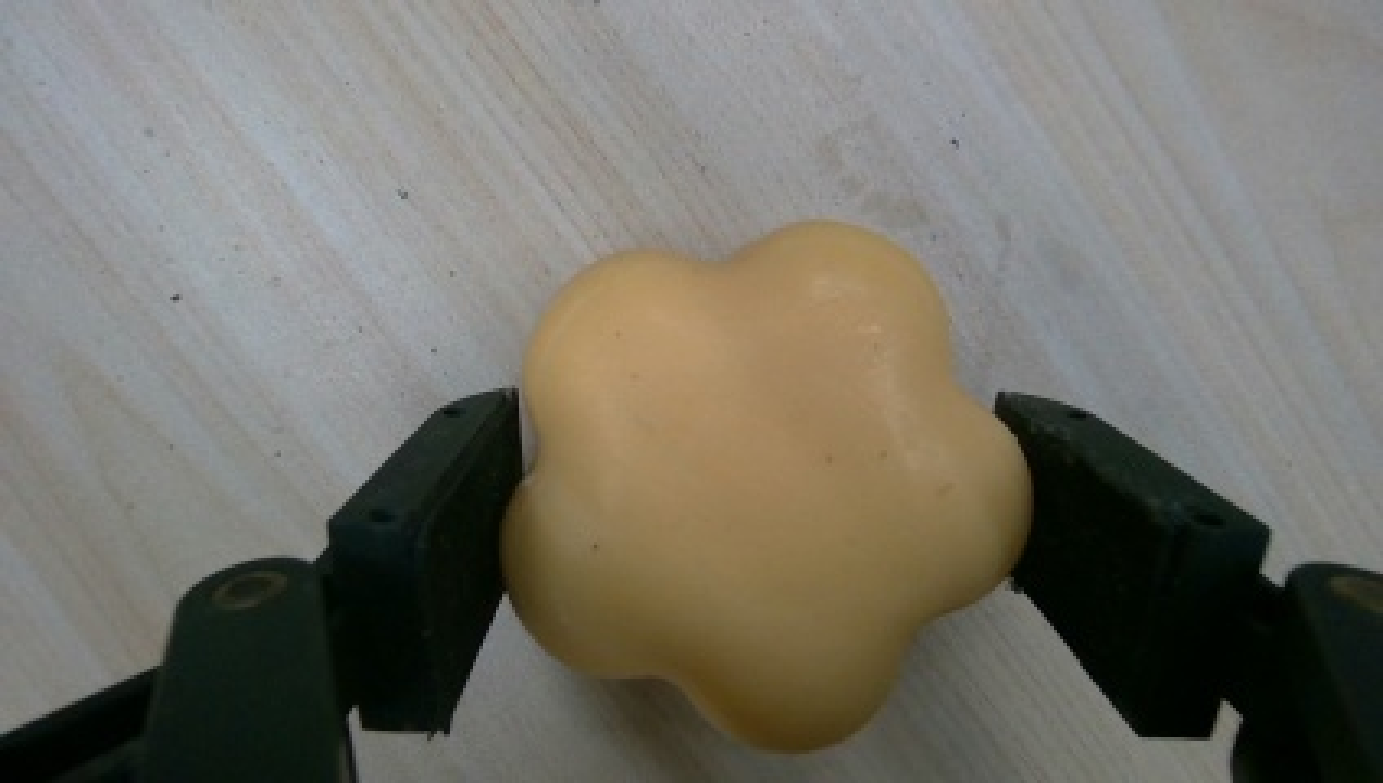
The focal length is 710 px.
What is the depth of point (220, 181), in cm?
10.7
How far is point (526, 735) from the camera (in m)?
0.113
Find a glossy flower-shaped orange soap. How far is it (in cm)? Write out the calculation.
Position in the image: (771, 507)
Opposite edges: (528, 366), (1007, 572)
Span in pixels = √((1007 − 528)² + (572 − 366)²) = 521 px
Physical span ≈ 5.7 cm
Distance from the camera = focal length × physical span / span in pixels = 710 × 5.7 / 521 = 7.8 cm
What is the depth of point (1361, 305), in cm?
11.8
